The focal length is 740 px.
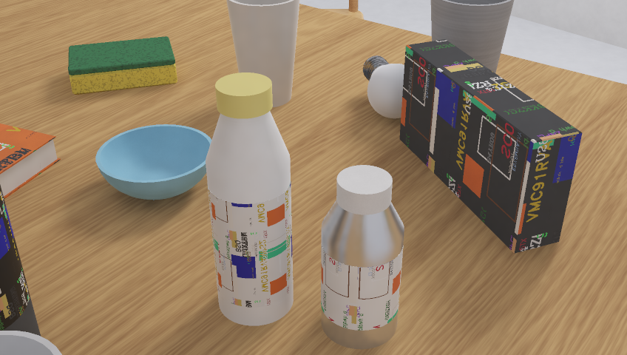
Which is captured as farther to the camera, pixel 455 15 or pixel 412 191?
pixel 455 15

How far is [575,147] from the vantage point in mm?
477

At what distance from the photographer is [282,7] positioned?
0.645m

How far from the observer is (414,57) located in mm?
591

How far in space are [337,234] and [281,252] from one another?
0.046m

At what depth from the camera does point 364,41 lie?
848 millimetres

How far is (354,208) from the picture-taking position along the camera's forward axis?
0.390m

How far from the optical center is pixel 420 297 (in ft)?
1.542

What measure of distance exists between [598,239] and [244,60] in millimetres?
344

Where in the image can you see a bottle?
[250,203]

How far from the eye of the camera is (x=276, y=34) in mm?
658

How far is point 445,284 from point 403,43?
425 mm

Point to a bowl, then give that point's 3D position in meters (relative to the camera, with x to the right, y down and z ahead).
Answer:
[154, 160], at (-0.130, -0.014, 0.605)

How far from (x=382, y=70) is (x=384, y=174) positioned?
0.907 ft

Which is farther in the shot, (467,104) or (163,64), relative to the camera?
(163,64)

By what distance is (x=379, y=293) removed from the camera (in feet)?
1.349

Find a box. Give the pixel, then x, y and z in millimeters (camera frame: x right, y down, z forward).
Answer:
[489,143], at (122, -23, 511)

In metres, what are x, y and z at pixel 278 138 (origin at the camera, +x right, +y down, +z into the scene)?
(-0.019, -0.021, 0.402)

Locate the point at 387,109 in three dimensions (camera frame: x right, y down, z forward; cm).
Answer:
(6.6, -6.1, 65.9)

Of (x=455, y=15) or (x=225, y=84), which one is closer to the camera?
(x=225, y=84)
